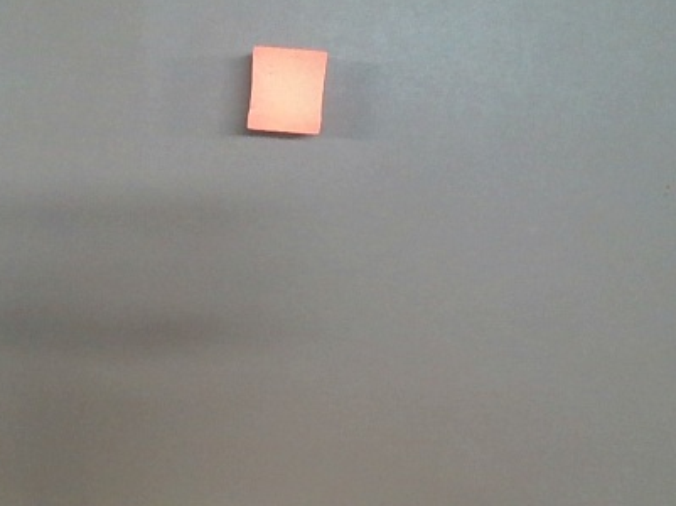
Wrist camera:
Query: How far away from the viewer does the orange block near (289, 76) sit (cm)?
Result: Approximately 52.1 cm.
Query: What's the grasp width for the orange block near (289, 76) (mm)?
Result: Around 57 mm, I'd say.
